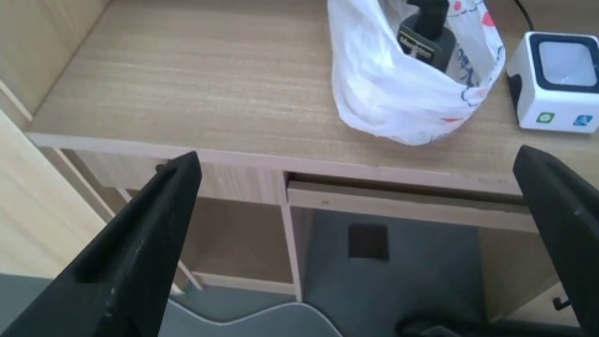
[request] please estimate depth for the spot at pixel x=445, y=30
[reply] 46.0 cm.
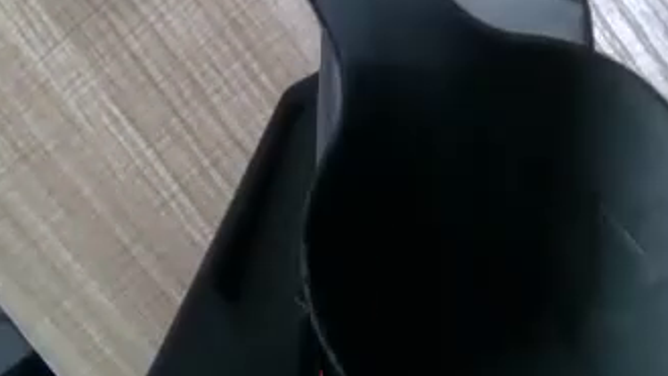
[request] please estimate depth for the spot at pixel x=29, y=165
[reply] 19.4 cm.
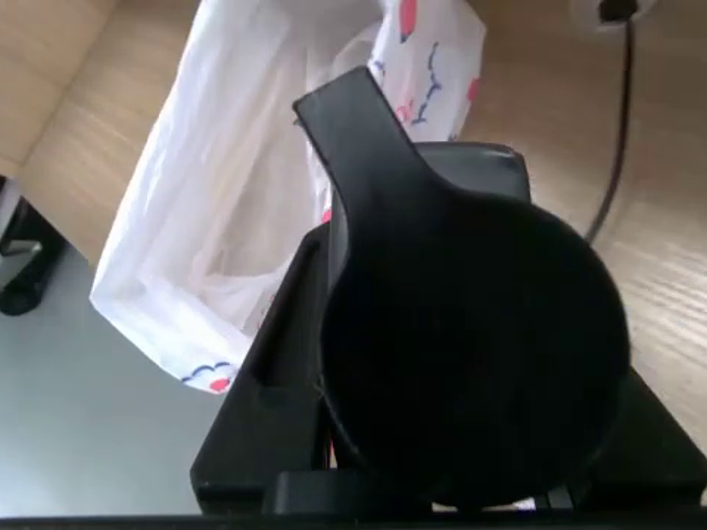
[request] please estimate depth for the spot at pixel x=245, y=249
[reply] 39.3 cm.
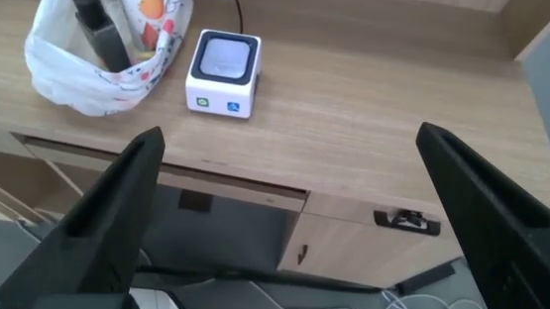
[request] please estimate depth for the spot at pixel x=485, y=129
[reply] 52.8 cm.
